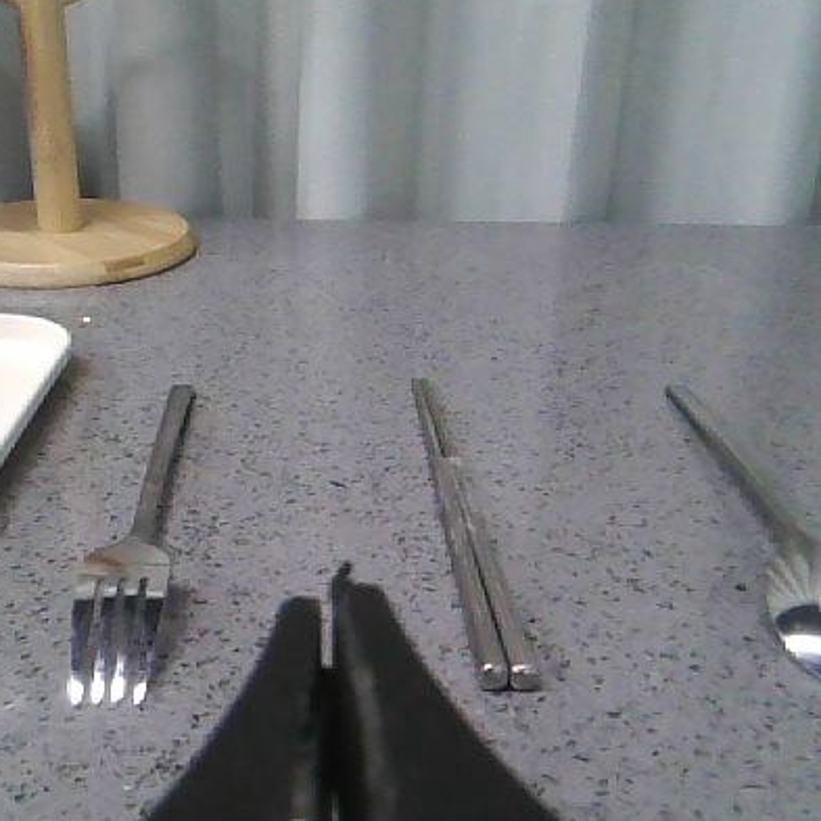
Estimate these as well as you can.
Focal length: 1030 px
In a left-right mirrored copy of this photo, which side shows the silver fork seen at (124, 573), right or left?
Right.
Which way should the camera pan to push the silver fork seen at (124, 573) further from the centre of the view, left or right?
Right.
